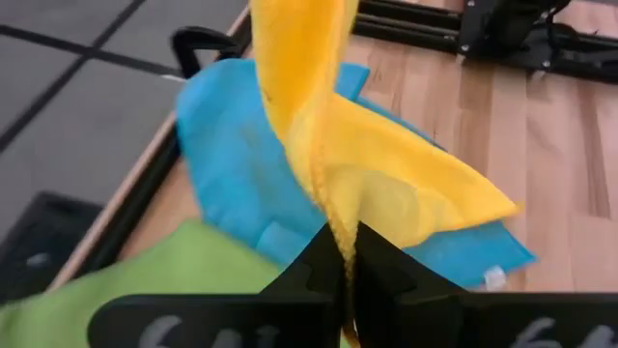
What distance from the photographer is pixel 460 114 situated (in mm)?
405

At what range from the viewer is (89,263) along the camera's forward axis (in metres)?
0.304

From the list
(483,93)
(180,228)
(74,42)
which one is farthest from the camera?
(74,42)

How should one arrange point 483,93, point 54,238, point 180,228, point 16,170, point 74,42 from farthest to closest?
point 74,42 > point 16,170 > point 54,238 > point 483,93 > point 180,228

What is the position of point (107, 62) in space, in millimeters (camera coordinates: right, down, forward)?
(-1121, -629, 1699)

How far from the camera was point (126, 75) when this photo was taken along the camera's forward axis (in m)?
1.644

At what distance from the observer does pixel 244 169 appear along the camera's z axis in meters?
0.365

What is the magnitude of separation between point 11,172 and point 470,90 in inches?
71.15

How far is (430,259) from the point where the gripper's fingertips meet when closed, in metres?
0.236

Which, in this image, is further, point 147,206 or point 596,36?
point 596,36

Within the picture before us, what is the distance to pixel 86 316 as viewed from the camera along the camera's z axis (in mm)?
280

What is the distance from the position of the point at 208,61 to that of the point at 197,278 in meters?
0.308

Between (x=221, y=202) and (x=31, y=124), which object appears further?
(x=31, y=124)

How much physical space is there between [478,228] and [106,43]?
2.148m

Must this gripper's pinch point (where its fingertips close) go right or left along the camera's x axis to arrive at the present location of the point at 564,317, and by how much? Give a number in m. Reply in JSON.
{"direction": "right", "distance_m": 0.018}

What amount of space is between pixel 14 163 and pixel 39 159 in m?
0.100

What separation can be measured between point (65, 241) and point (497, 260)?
0.727 meters

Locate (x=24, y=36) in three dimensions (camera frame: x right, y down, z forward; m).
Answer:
(-1.677, -0.821, 1.811)

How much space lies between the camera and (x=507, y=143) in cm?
38.2

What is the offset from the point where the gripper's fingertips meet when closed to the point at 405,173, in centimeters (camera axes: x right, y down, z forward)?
(8.9, -2.3, 22.2)

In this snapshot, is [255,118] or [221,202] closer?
[221,202]

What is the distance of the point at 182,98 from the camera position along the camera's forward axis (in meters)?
0.403

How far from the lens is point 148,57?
1714 millimetres

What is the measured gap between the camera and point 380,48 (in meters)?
0.467

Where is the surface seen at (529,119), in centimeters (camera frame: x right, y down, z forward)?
(28.1, -7.4, 40.0)

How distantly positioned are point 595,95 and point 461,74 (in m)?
0.177

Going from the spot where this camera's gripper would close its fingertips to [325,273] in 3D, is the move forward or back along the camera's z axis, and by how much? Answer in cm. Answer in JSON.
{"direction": "back", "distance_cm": 4.4}
